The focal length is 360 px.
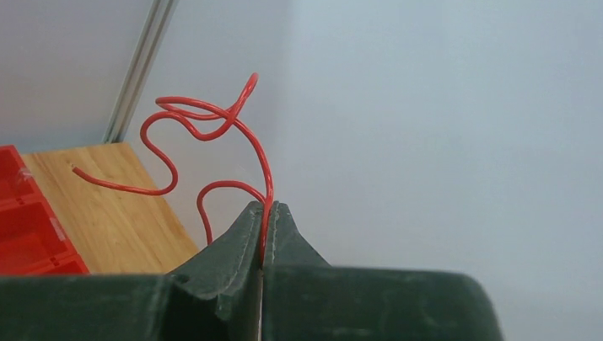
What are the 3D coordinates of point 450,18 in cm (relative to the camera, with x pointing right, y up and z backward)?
(17.7, 18.2, -44.0)

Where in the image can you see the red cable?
[209,129]

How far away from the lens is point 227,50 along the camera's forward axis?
63.6 centimetres

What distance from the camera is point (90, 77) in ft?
2.315

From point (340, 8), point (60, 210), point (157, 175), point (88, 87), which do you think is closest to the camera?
point (340, 8)

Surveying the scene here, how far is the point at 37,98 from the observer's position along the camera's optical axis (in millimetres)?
660

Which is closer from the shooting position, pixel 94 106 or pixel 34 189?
pixel 34 189

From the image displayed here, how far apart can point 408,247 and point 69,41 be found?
67.0 centimetres

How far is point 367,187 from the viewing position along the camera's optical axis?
0.531 m

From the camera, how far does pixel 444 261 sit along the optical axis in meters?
0.488

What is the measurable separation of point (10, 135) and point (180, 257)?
416 mm

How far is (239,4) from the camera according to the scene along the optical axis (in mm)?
605

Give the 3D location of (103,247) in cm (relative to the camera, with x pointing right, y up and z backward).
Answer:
(-37.0, -14.5, -64.8)

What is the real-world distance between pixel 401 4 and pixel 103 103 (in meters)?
0.651

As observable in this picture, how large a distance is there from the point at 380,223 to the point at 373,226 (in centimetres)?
1.3

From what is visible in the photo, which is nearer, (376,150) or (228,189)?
(376,150)

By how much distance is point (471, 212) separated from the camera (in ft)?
1.510

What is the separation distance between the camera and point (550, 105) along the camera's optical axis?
400 mm
